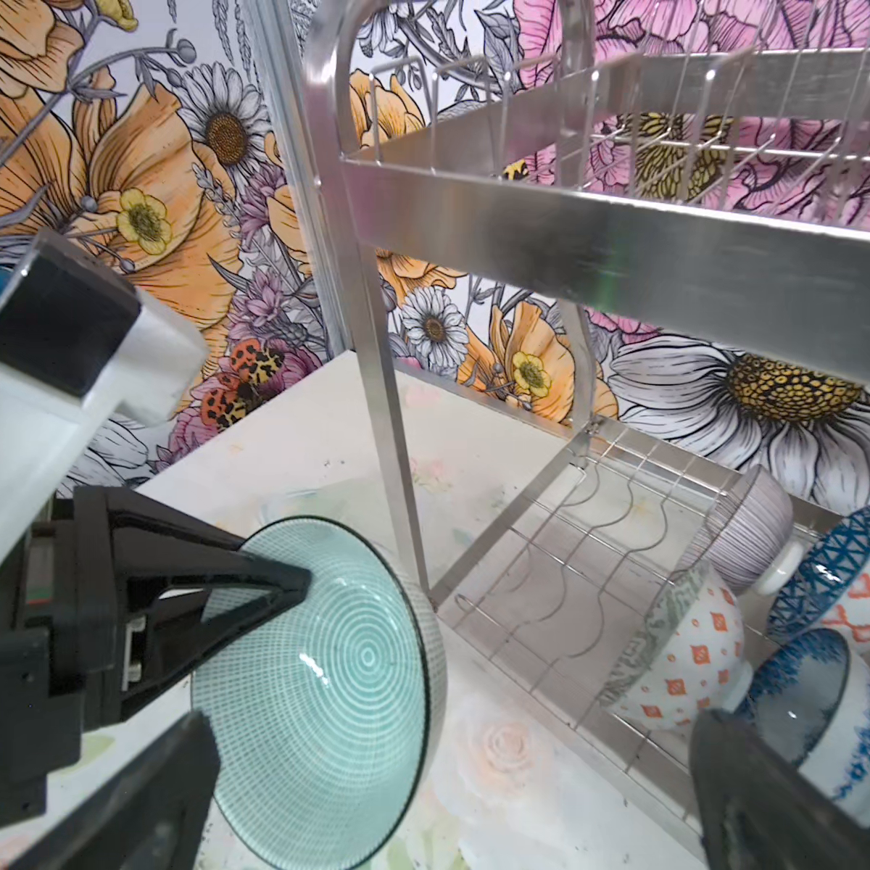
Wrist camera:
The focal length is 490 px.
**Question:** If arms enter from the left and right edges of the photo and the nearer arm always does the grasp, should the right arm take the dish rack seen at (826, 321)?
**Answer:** yes

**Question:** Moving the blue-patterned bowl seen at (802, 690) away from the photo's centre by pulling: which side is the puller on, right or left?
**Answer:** right

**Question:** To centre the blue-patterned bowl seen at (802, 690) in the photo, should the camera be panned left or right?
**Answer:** right

